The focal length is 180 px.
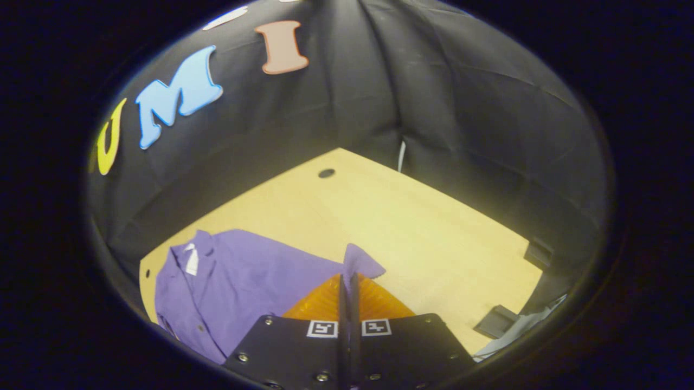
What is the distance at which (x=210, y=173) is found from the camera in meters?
0.415

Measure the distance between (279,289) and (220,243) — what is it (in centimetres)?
22.7

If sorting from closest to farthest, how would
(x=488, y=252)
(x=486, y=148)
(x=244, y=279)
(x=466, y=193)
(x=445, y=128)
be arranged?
(x=488, y=252), (x=244, y=279), (x=486, y=148), (x=445, y=128), (x=466, y=193)

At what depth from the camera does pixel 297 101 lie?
1.505 ft

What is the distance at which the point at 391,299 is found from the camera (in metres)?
0.096

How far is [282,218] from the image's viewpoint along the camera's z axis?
375 millimetres

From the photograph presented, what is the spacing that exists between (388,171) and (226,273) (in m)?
0.477

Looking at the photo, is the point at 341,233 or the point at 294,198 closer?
the point at 341,233

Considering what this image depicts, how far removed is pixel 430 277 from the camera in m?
0.212

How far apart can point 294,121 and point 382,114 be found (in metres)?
0.317

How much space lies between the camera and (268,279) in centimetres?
24.8

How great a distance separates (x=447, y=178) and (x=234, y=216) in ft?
2.411

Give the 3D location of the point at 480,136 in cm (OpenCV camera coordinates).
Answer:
(41.4, -22.3, 39.3)

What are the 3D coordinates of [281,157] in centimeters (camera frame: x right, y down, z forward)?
(-22.4, -16.1, 53.8)

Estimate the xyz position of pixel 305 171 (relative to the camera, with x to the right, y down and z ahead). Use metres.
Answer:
(-0.136, -0.102, 0.538)

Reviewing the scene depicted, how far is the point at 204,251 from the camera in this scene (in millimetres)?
312

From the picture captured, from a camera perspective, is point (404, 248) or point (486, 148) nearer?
point (404, 248)

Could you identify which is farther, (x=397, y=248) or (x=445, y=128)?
(x=445, y=128)

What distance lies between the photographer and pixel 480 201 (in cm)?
51.2

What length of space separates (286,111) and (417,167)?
1.798ft

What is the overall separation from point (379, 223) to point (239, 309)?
31.7 cm

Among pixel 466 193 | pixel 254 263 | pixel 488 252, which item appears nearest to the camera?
pixel 488 252

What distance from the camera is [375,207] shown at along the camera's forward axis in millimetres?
355
